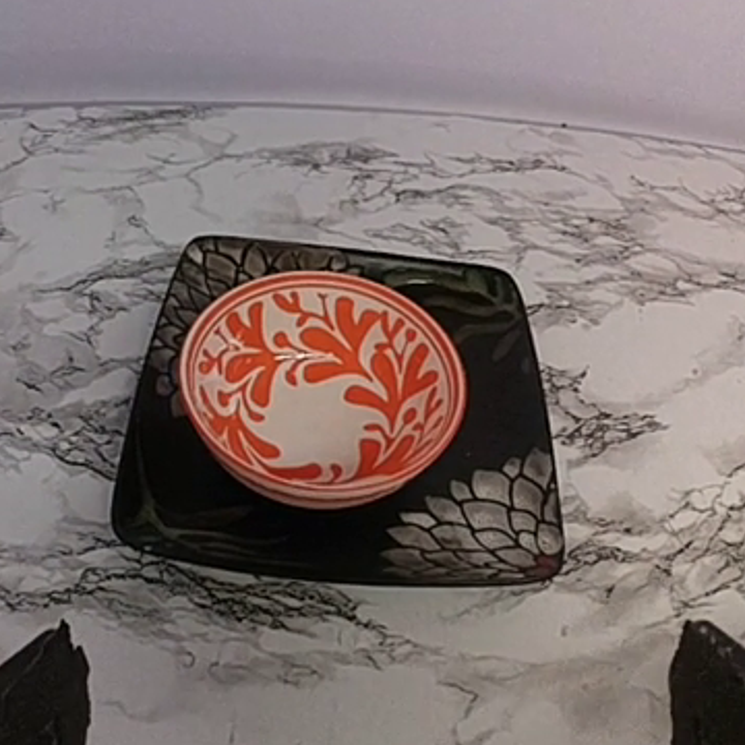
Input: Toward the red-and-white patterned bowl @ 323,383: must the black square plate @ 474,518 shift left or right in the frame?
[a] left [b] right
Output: [a] left
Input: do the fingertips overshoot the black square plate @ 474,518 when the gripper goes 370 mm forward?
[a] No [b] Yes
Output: [b] Yes
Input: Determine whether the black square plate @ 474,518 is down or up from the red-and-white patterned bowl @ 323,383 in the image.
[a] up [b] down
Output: [b] down
